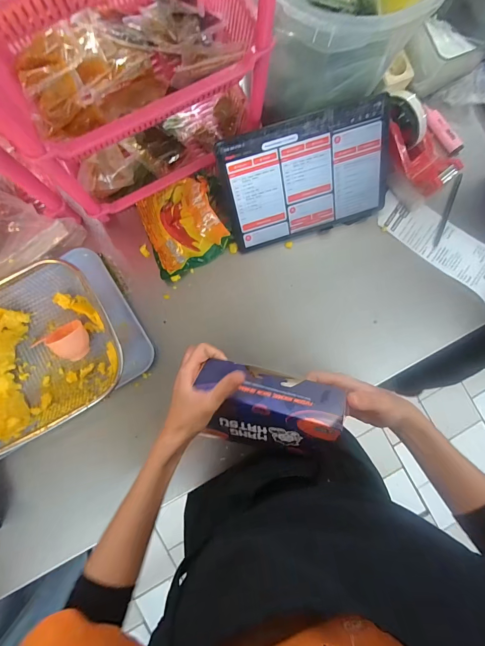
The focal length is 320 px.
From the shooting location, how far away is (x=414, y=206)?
1.720 feet

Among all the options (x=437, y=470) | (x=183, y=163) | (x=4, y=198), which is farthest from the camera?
(x=183, y=163)

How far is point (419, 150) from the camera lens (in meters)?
0.485

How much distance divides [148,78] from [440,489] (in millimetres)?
596

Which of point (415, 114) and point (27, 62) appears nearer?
point (27, 62)

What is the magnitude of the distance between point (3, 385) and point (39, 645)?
34.1cm

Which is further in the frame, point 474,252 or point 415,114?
point 474,252

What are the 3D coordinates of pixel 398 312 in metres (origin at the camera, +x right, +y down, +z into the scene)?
(0.286, -0.019, 0.584)

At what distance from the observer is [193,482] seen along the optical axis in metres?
0.541

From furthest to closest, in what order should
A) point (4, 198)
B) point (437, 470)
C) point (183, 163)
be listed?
point (183, 163) > point (4, 198) > point (437, 470)

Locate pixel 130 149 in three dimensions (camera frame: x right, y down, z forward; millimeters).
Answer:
(-182, -281, 516)

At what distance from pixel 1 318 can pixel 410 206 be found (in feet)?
2.153

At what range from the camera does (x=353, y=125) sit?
1.470 ft

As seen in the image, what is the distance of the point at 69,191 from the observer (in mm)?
403

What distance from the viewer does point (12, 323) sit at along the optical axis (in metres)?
0.476

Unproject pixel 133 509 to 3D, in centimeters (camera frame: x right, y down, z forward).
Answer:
(-11.4, 19.7, 33.6)

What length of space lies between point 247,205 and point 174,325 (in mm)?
220

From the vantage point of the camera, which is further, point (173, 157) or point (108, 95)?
point (173, 157)

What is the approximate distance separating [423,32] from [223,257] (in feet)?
1.727

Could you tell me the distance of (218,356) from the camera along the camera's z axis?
411 millimetres

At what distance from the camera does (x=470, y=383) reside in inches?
54.54

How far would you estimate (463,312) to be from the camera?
21.76 inches

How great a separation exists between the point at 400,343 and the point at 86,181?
0.588 meters
